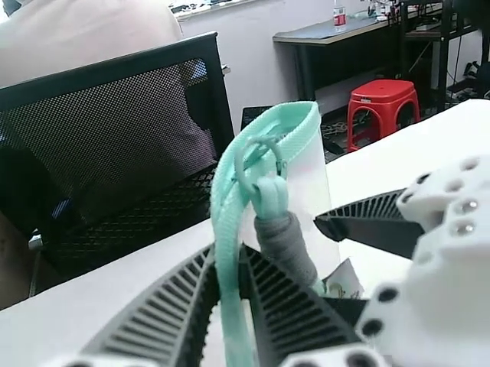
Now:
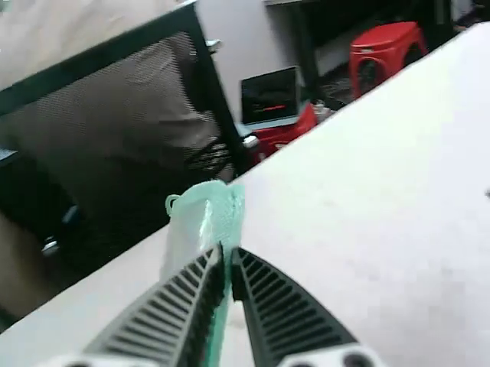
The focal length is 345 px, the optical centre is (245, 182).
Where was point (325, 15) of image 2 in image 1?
[330, 60]
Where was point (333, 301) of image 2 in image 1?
hidden
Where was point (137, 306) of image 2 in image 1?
on the gripper
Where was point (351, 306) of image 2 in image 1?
hidden
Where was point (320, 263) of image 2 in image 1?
hidden
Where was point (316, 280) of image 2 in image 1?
hidden
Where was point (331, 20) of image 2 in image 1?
[335, 66]
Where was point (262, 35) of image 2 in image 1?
[268, 68]
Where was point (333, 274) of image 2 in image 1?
hidden
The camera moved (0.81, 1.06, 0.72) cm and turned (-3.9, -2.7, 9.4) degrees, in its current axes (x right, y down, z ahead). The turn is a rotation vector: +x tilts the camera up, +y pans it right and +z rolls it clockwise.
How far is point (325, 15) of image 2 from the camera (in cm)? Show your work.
Match in image 1: (330, 60)
Lens distortion: small
With the camera's turn undone = (330, 60) rotated by (3.9, 2.7, -9.4) degrees = (326, 17)
Disparity in y = 17 - 15 = 2 px, too small to triangulate
Depth ≈ 227.1 cm
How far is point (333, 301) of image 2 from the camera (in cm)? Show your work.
Match in image 1: hidden, so can't triangulate
Depth ≈ 27.8 cm
